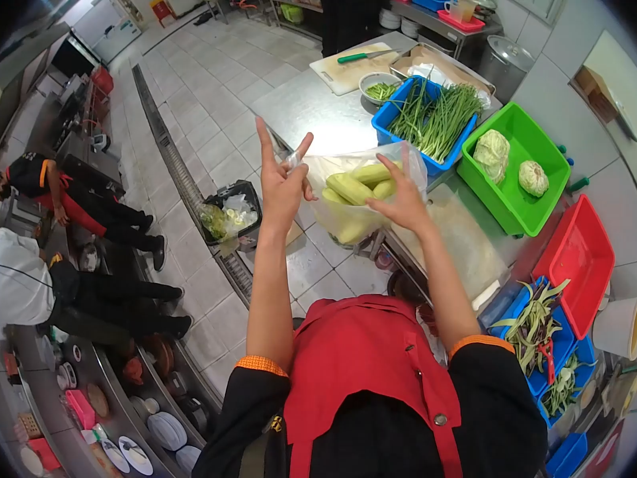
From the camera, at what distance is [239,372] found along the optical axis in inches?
12.90

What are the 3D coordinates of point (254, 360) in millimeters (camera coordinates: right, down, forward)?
(-100, 189, 343)

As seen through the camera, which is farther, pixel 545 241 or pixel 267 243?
pixel 545 241

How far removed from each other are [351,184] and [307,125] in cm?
31.7

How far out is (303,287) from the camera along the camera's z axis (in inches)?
59.87

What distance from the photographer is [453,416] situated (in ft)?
0.554

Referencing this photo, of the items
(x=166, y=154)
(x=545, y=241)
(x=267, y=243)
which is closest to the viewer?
(x=267, y=243)

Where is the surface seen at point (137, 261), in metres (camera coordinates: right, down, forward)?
(-1.455, 0.163, 1.574)

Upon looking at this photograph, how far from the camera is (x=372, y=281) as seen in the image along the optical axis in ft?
4.657

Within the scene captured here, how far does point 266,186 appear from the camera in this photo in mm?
331

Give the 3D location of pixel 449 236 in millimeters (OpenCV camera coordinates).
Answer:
(356, -9, 601)

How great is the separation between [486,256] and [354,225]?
1.368 feet

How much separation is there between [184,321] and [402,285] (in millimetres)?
1487

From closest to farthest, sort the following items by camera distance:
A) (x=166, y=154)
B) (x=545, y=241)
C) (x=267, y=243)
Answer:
(x=267, y=243), (x=545, y=241), (x=166, y=154)

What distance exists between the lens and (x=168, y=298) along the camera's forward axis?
1583 millimetres

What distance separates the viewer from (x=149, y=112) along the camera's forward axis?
2.117 m

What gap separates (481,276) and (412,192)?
1.208ft

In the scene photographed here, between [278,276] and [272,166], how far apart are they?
15.9 cm

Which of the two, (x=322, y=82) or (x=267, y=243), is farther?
(x=322, y=82)

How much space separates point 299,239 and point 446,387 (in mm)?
1393

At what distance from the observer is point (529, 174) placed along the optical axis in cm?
54.0

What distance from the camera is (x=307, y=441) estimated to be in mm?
180
